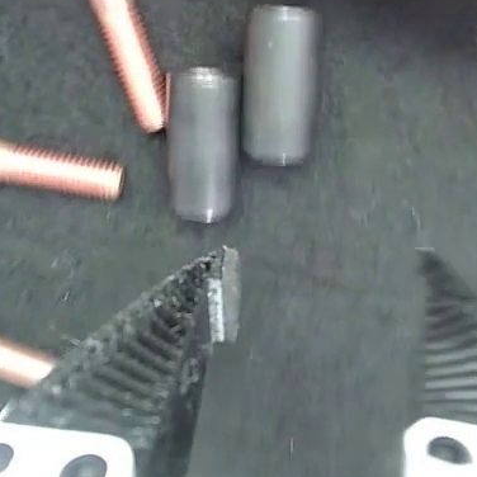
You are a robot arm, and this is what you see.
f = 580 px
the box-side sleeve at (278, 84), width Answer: 1.9 cm.
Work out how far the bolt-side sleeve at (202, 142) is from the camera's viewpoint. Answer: 14.3 cm.
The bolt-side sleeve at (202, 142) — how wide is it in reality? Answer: 1.8 cm.
